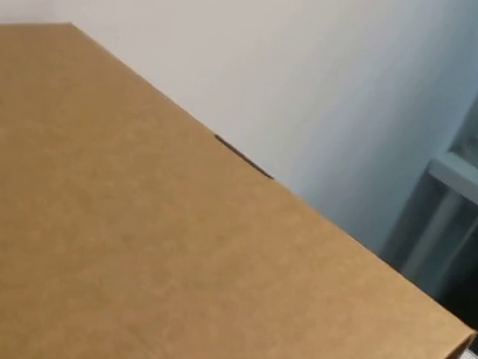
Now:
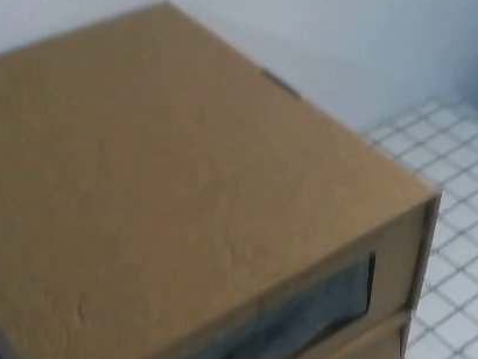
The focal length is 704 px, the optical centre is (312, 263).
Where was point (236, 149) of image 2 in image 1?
[214, 234]
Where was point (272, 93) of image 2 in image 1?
[237, 167]
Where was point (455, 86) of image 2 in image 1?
[303, 198]
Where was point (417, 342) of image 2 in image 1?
out of view
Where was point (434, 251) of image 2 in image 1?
out of view
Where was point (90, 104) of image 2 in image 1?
out of view
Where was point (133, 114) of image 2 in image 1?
[49, 159]
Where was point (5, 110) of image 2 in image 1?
out of view
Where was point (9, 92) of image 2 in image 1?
out of view
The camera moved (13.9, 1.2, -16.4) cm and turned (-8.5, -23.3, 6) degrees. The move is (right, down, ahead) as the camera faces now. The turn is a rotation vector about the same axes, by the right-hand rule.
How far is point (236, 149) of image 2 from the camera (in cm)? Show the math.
In image 1: (214, 234)
Lens distortion: small
With the camera's turn undone = (214, 234) rotated by (8.5, 23.3, -6) degrees = (498, 120)
Disparity in x = 498 - 236 = 262 px
Pixels from centre = 498 - 312 = 186 px
Depth = (focal length * move right - pixels from centre * move ahead) / disparity = (704 * 13.9 - 186 * (-16.4)) / 262 = (9785.6 - (-3050.4)) / 262 = 12836 / 262 = 49.0 cm
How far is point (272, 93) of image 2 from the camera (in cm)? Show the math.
In image 1: (237, 167)
Lens distortion: small
With the camera's turn undone = (237, 167) rotated by (8.5, 23.3, -6) degrees = (516, 44)
Disparity in x = 516 - 272 = 244 px
Pixels from centre = 516 - 312 = 204 px
Depth = (focal length * move right - pixels from centre * move ahead) / disparity = (704 * 13.9 - 204 * (-16.4)) / 244 = (9785.6 - (-3345.6)) / 244 = 13131.2 / 244 = 53.8 cm
